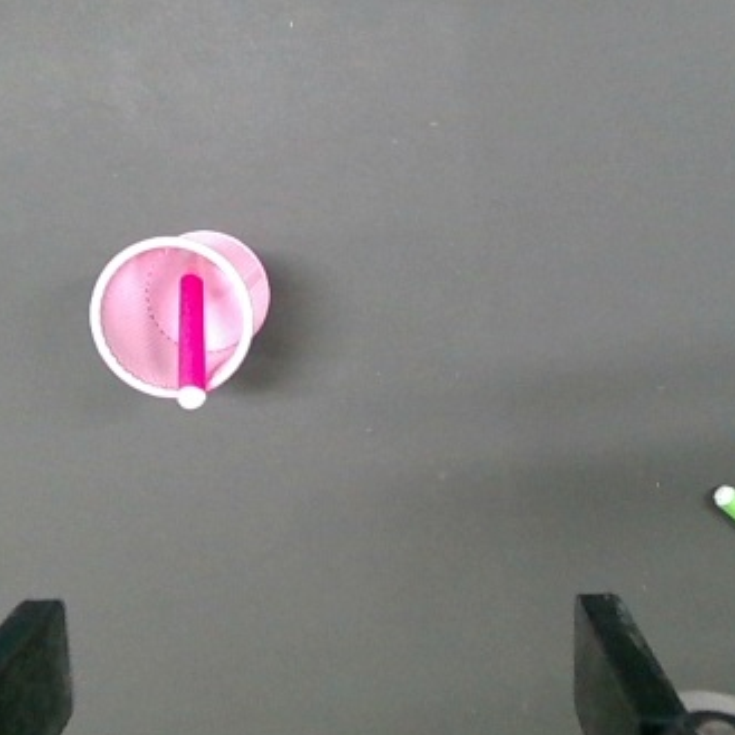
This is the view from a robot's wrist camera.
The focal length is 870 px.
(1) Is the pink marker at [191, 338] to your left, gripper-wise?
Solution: yes
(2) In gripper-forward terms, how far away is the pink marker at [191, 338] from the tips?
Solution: 32.7 cm
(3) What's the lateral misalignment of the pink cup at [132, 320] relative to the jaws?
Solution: 14.0 cm to the left
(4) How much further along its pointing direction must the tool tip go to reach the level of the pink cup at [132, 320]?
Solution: 36.3 cm
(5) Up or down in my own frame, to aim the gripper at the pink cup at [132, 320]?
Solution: up
